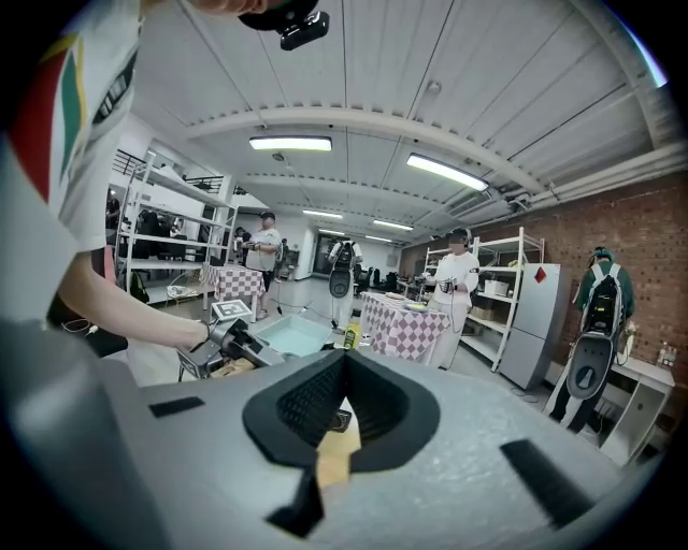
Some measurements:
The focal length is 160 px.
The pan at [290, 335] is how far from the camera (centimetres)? 45.8 centimetres
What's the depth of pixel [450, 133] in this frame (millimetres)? 1410 millimetres
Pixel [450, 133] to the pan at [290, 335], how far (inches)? 100.6 inches
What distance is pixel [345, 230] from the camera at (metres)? 5.213 metres
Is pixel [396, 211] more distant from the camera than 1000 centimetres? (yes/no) no
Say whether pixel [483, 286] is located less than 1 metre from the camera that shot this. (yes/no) no
